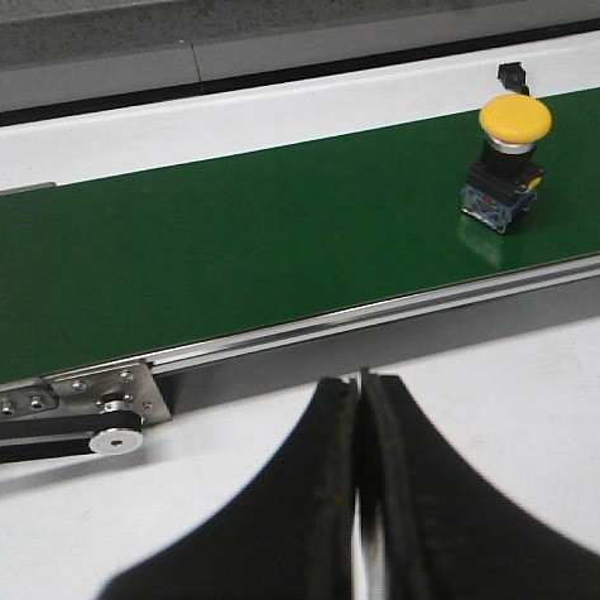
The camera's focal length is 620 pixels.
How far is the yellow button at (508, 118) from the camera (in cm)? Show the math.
True span ≈ 3.6 cm
Edges: (480, 118), (551, 118)
Span in pixels = 551 - 480 = 71 px
Depth = focal length * true span / span in pixels = 620 * 3.6 / 71 = 31.4 cm
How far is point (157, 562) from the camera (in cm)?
6.1
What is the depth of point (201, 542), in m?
0.065
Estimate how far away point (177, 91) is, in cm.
59.1
